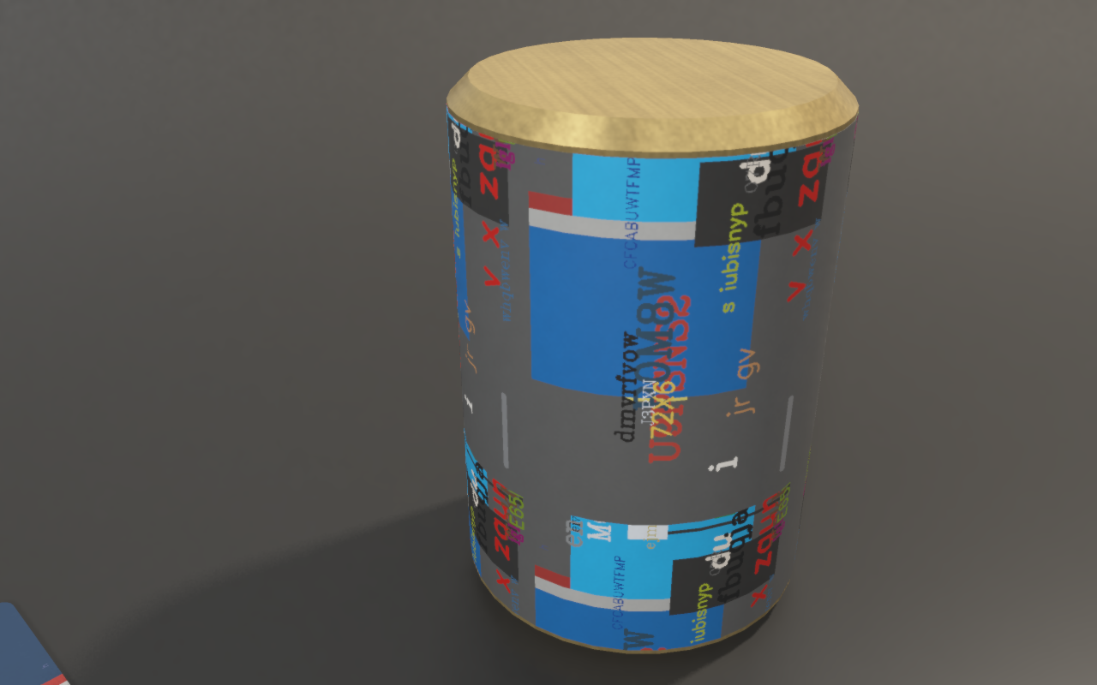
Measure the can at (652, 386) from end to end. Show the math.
True span ≈ 12.4 cm
Endpoints: (652, 38), (652, 652)
Apparent span = 652 − 38 = 614 px
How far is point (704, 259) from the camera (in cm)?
15.4
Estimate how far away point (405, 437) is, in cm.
27.0
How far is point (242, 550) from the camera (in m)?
0.23
